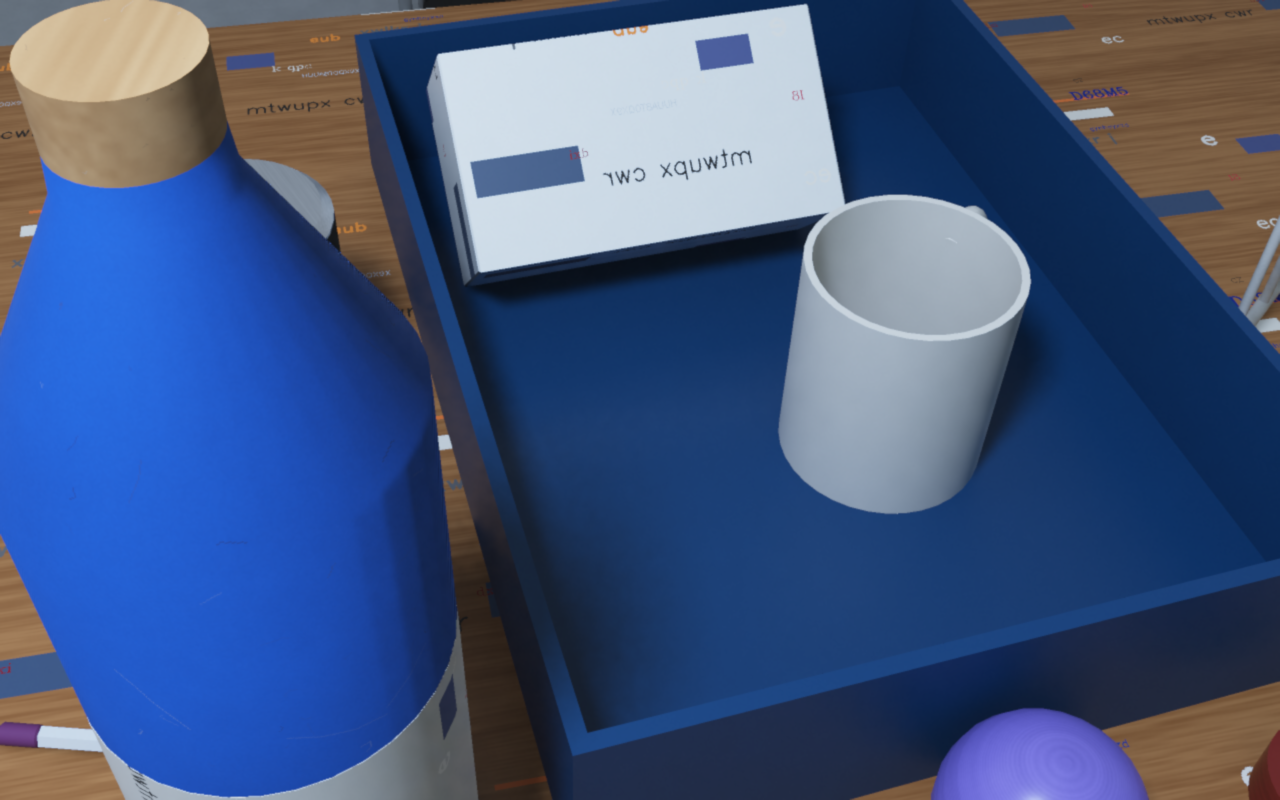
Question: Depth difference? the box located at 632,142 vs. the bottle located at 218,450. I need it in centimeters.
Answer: 36 centimetres

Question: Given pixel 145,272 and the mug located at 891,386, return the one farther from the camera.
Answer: the mug located at 891,386

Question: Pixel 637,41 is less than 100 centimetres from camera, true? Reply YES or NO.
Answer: YES

